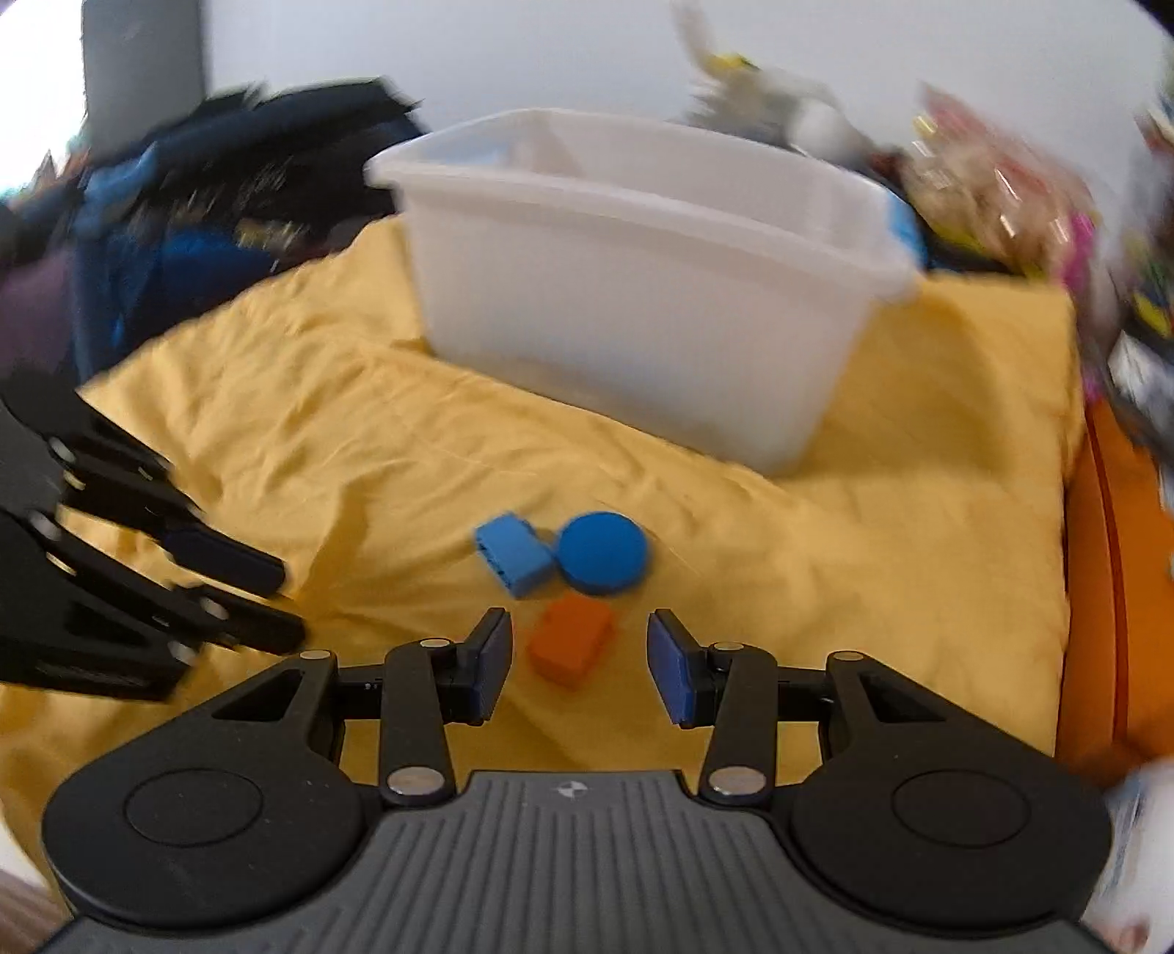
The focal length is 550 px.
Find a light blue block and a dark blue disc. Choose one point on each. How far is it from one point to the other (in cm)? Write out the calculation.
Light blue block: at (514, 562), depth ≈ 20.9 cm
Dark blue disc: at (604, 552), depth ≈ 21.9 cm
Gap in the image plane ≈ 3.5 cm
Depth gap = 21.9 − 20.9 = 1.0 cm
Straight-line distance = √(gap in the image plane² + depth gap²) = √(3.5² + 1.0²) = 3.6 cm
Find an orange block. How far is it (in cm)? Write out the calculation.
Location: (571, 648)
Edges: (542, 678), (596, 598)
Size in pixels = √((596 − 542)² + (678 − 598)²) = 97 px
Physical size ≈ 3.5 cm
Depth = focal length × physical size / size in pixels = 550 × 3.5 / 97 = 19.8 cm
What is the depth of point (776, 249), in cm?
17.3
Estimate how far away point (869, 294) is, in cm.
16.8
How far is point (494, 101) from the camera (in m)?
0.81
